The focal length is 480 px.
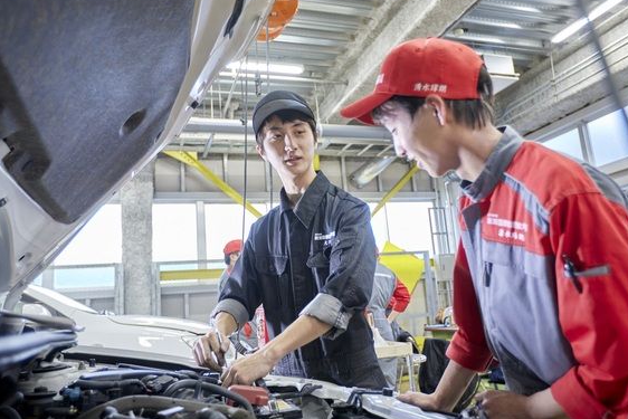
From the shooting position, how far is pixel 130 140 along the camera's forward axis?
1111 millimetres

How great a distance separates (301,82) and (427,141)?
215 inches

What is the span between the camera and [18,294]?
1.54 metres

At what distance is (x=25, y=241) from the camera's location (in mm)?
1131

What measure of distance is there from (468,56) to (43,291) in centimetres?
350

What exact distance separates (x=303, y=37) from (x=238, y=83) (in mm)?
1228

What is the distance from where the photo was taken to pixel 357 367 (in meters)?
1.60

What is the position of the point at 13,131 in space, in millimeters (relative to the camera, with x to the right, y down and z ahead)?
(-466, -121, 741)

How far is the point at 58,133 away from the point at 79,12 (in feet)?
0.87

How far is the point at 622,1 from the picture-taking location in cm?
526

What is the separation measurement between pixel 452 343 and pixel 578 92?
5769 mm

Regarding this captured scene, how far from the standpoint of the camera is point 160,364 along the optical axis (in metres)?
2.34

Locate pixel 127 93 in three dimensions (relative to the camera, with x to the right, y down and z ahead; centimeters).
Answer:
(-35, -22, 90)

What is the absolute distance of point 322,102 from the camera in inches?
268

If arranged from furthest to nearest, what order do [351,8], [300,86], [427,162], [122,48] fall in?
[300,86], [351,8], [427,162], [122,48]

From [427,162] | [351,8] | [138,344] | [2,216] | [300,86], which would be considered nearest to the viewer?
[2,216]

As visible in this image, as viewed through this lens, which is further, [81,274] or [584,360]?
[81,274]

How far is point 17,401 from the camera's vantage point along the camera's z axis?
98 centimetres

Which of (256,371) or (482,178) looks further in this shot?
(256,371)

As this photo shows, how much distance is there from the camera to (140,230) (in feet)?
22.3

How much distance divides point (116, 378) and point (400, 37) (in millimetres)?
4122

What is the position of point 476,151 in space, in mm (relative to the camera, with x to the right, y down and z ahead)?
(370, -132, 1096)

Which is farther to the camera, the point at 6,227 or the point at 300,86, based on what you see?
the point at 300,86
